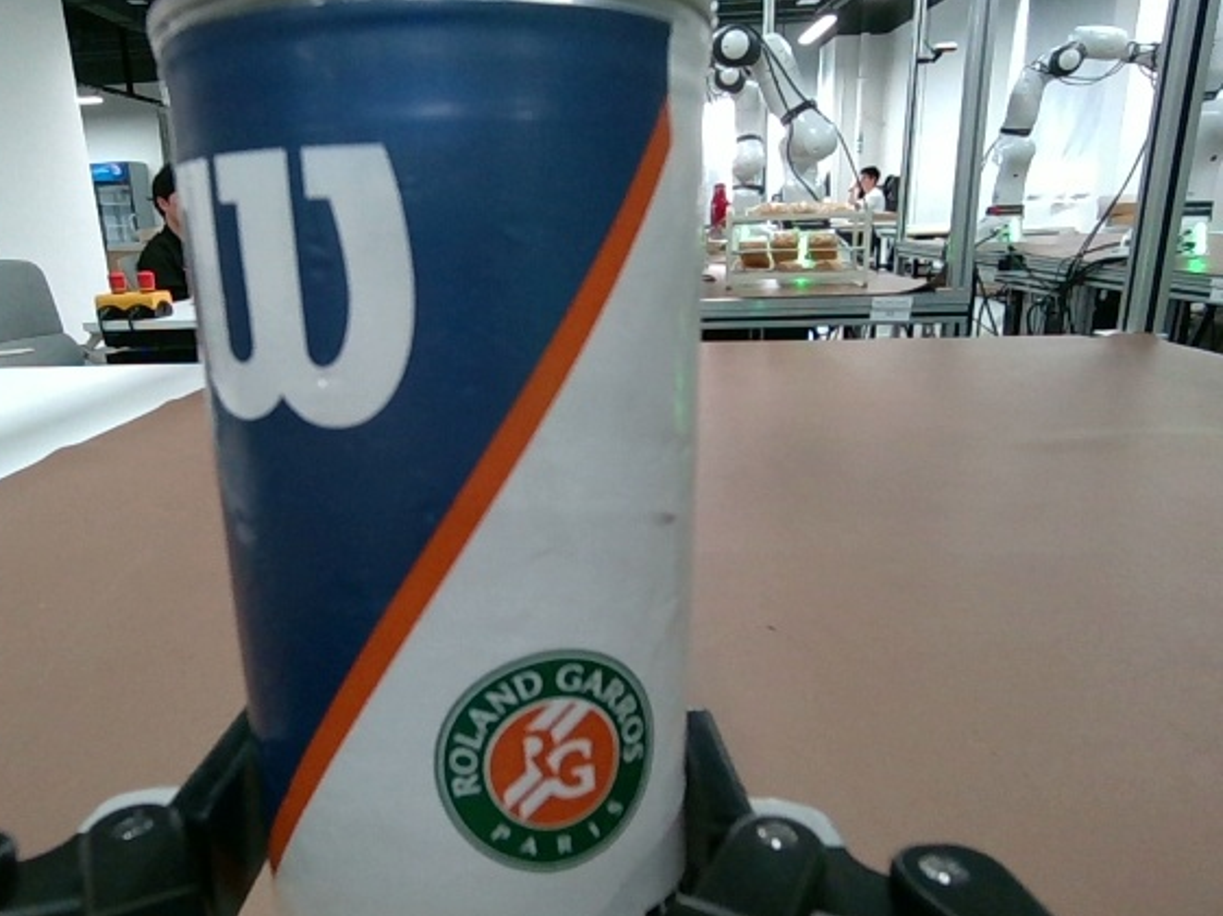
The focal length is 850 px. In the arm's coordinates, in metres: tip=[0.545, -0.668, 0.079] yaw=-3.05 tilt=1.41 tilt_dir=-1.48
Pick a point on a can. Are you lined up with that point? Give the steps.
Can: pixel (452, 446)
Spot straight below the gripper: below the picture
Offset right in the picture ~ 0.004 m
Offset up in the picture ~ -0.050 m (as if seen from straight overhead; perspective puts the point's pixel above the landing spot)
Picture right, in the arm's axes = (cos(yaw), sin(yaw)) = (cos(-3.05), sin(-3.05)) = (-0.996, -0.091)
Picture up, in the arm's axes = (-sin(yaw), cos(yaw)) = (0.091, -0.996)
Move = offset right * picture right + offset up * picture up = 0.004 * (-0.996, -0.091) + (-0.050) * (0.091, -0.996) = (-0.009, 0.049) m
Goal = tip + move = (0.545, -0.668) + (-0.009, 0.049) = (0.536, -0.619) m
Distance to move = sqrt((-0.009)**2 + 0.049**2) = 0.050 m
Lined up (within 0.02 m)? 0.050 >= 0.02, so no
